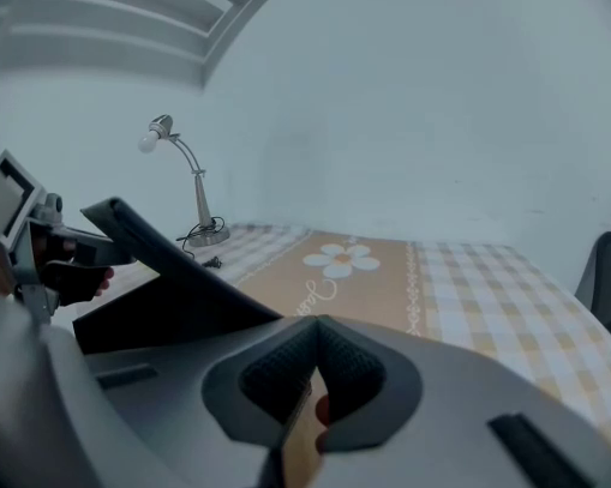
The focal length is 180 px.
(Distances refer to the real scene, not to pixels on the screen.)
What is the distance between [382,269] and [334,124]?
0.441 metres

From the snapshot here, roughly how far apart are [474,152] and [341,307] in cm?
51.9

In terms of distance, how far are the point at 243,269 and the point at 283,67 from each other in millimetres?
682

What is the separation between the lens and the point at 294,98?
1.621 ft

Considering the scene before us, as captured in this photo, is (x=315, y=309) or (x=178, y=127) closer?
(x=315, y=309)

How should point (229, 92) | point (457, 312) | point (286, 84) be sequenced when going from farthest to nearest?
point (229, 92)
point (286, 84)
point (457, 312)

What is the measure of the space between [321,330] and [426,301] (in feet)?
0.782

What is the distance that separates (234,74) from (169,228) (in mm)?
722

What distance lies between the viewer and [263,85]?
0.521 meters

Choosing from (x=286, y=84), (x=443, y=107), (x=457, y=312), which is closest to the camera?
(x=457, y=312)

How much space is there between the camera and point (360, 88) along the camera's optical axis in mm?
398

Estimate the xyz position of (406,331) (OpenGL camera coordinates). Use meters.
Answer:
(0.129, -0.116, -0.205)

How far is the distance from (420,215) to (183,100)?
42.90 inches

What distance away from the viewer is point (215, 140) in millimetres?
709

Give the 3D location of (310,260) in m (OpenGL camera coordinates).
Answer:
(0.011, -0.040, -0.424)

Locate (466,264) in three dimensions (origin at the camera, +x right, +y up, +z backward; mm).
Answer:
(358, -54, -320)

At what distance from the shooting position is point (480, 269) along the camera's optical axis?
0.292 m

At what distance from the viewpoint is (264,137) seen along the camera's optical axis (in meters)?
0.594

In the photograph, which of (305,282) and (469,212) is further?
(469,212)

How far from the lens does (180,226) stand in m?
0.727

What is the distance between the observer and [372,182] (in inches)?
19.22

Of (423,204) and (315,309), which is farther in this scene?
(423,204)

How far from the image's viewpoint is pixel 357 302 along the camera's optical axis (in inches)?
10.76
